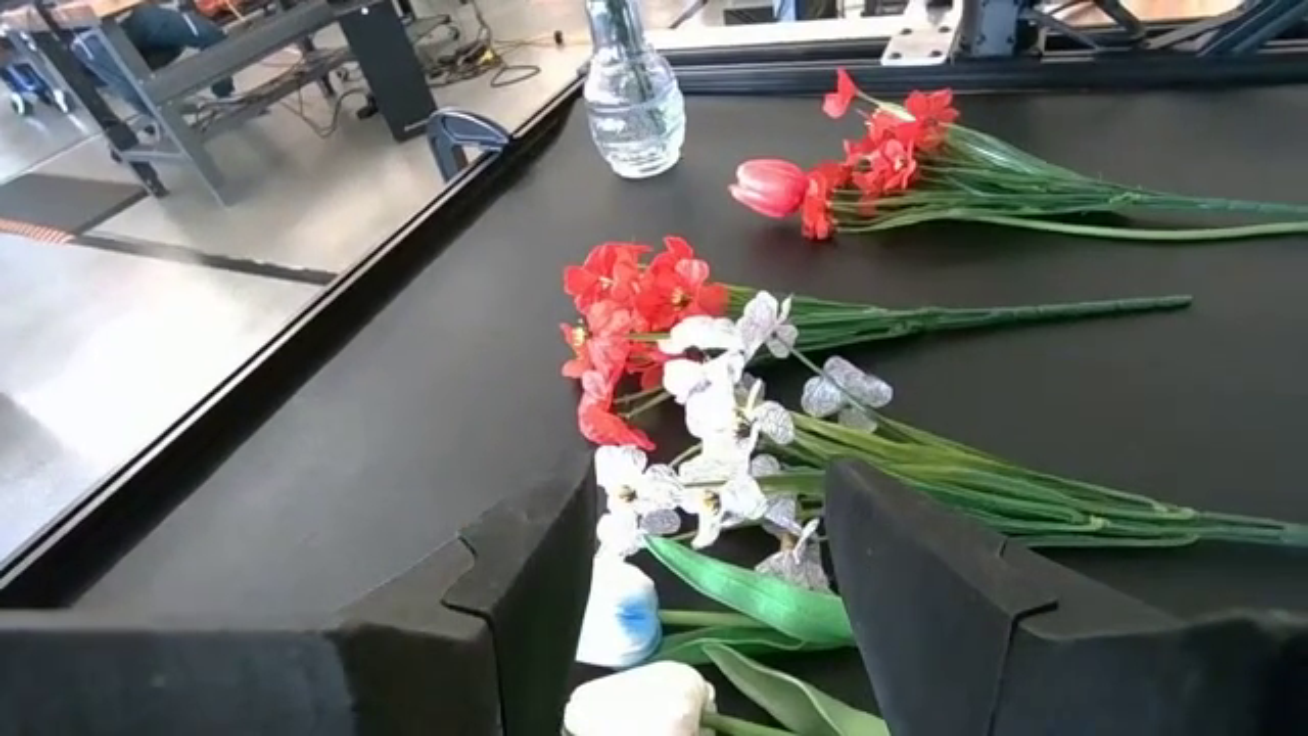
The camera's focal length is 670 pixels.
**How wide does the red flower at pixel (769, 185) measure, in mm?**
45mm, roughly.

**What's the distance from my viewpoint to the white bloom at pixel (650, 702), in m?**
0.193m.

